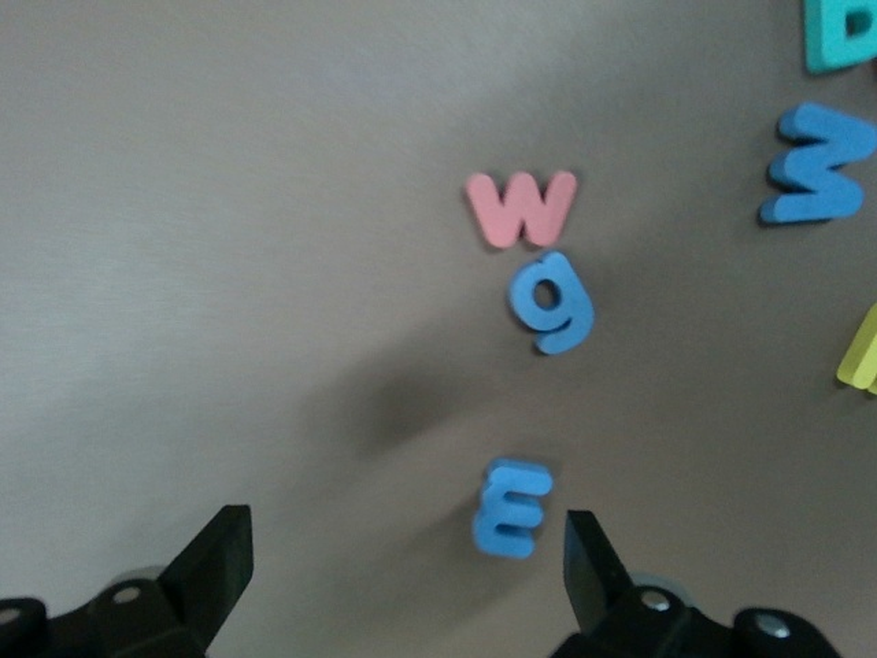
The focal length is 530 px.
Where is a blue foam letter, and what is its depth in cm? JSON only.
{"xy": [847, 137], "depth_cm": 17.4}
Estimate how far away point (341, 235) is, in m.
0.179
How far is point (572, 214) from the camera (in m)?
0.183
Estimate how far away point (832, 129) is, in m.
0.173
